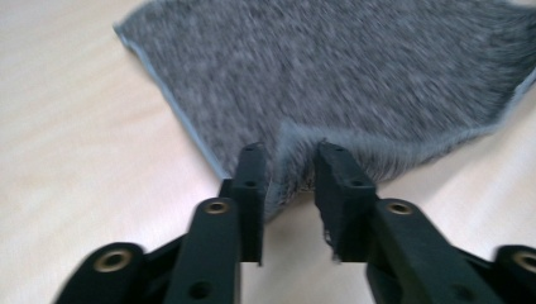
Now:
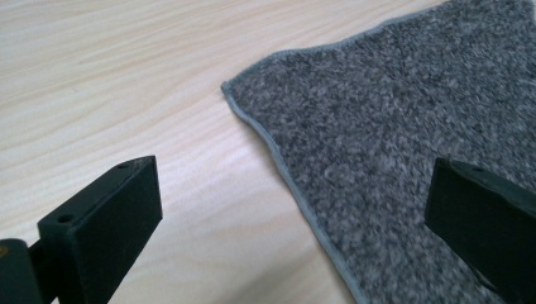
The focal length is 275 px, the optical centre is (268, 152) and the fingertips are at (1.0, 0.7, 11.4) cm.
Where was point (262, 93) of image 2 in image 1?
[144, 26]
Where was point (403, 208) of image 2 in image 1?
[243, 78]
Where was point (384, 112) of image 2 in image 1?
[244, 27]
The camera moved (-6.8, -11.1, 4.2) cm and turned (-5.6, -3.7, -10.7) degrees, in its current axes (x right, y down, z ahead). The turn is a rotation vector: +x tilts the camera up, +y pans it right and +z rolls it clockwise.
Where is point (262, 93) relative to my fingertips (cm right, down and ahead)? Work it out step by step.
Same point in image 1: (144, 26)
Lens distortion: small
With the camera's turn undone = (144, 26) rotated by (5.6, 3.7, 10.7) degrees = (187, -25)
Disparity in y = -25 - 93 = -118 px
Pixels from centre = -25 - 152 = -177 px
Depth = (focal length · move down - pixels from centre · move ahead) / disparity = (275 · (-11.1) - (-177) · 4.2) / (-118) = (-3052.5 - (-743.4)) / (-118) = -2309.1 / (-118) = 19.6 cm
Right of the camera = (x - centre x) · depth / focal length = (262 - 268) · 19.6 / 275 = -0.4 cm
Down from the camera = (y - centre y) · depth / focal length = (93 - 152) · 19.6 / 275 = -4.2 cm
Offset = (right, down, depth) - fingertips = (-0.4, -4.2, 19.6) - (1.0, 0.7, 11.4) = (-1.4, -4.9, 8.2) cm
Would closing now pinch that exact spot? no
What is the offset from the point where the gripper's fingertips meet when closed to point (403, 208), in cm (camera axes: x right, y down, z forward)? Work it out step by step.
Same point in image 1: (243, 78)
Lens distortion: small
With the camera's turn undone = (243, 78) rotated by (5.6, 3.7, 10.7) degrees = (277, 47)
Disparity in y = 47 - 208 = -161 px
Pixels from centre = 47 - 152 = -105 px
Depth = (focal length · move down - pixels from centre · move ahead) / disparity = (275 · (-11.1) - (-105) · 4.2) / (-161) = (-3052.5 - (-441)) / (-161) = -2611.5 / (-161) = 16.2 cm
Right of the camera = (x - centre x) · depth / focal length = (403 - 268) · 16.2 / 275 = 8.0 cm
Down from the camera = (y - centre y) · depth / focal length = (208 - 152) · 16.2 / 275 = 3.3 cm
Offset = (right, down, depth) - fingertips = (8.0, 3.3, 16.2) - (1.0, 0.7, 11.4) = (7.0, 2.6, 4.8) cm
Would closing now pinch that exact spot? no
